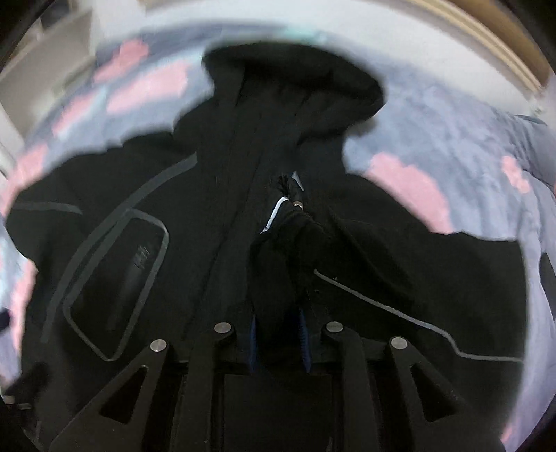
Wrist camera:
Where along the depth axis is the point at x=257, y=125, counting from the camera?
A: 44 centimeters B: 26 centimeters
B
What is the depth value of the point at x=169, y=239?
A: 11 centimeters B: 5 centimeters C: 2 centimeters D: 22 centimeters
D
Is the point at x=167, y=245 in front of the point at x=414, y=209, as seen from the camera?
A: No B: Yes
B
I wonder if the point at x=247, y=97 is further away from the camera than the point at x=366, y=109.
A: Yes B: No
A
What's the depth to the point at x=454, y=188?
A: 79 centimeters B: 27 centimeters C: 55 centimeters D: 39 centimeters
B
